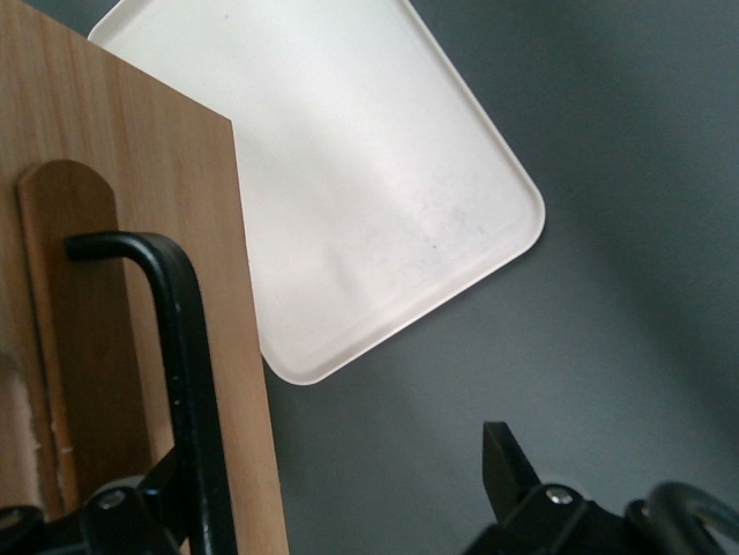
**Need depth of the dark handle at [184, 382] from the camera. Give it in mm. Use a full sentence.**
The dark handle at [184, 382] appears at a camera distance of 113 mm.

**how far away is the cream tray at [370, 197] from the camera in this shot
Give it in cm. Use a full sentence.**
From the lens, the cream tray at [370, 197] is about 37.5 cm away.

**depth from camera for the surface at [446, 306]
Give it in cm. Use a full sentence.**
In camera coordinates, the surface at [446, 306] has a depth of 37.2 cm.

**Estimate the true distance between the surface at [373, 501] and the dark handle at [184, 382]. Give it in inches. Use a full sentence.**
The surface at [373, 501] and the dark handle at [184, 382] sit about 13.5 in from each other.

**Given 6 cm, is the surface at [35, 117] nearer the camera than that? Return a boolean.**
False

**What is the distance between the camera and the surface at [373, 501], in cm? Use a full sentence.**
The camera sees the surface at [373, 501] at a depth of 40.2 cm.

